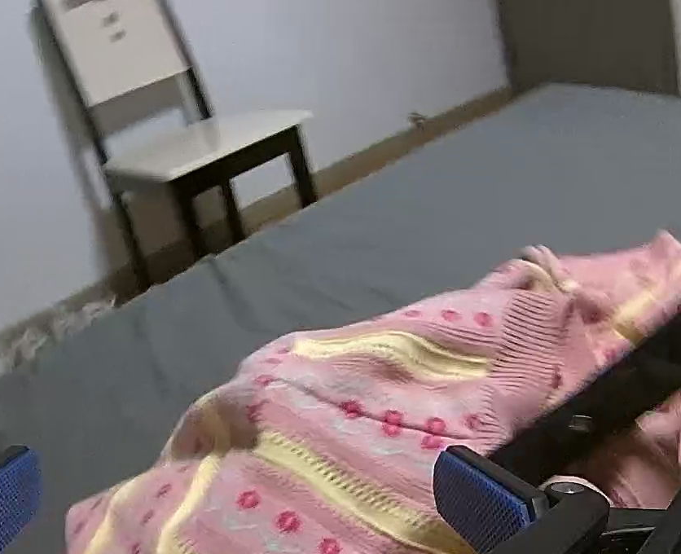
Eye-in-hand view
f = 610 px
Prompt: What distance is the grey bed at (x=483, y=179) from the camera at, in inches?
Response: 26.7 in

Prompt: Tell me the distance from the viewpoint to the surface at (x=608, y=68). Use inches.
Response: 93.9 in

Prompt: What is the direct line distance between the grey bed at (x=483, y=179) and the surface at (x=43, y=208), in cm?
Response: 127.4 cm

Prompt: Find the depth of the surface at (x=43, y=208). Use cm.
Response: 153.4 cm

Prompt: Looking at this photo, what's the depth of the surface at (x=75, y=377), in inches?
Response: 18.0 in

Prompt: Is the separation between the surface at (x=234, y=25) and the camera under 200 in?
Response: yep

